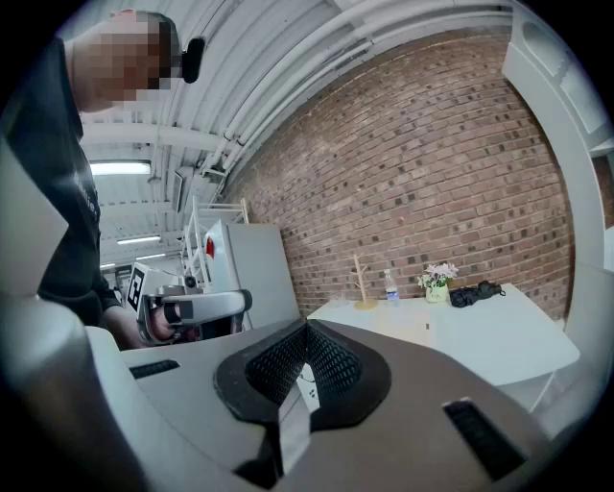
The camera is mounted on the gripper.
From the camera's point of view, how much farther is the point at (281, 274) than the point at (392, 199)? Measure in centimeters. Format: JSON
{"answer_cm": 46.7}
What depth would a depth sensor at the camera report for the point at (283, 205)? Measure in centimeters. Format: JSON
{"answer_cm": 135.5}
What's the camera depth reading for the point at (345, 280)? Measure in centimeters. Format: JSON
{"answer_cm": 103.8}
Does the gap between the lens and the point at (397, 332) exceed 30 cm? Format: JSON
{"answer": true}
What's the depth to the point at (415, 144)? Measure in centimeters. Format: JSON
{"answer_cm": 61.8}
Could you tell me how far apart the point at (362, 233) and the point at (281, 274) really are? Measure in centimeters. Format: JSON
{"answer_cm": 74.5}
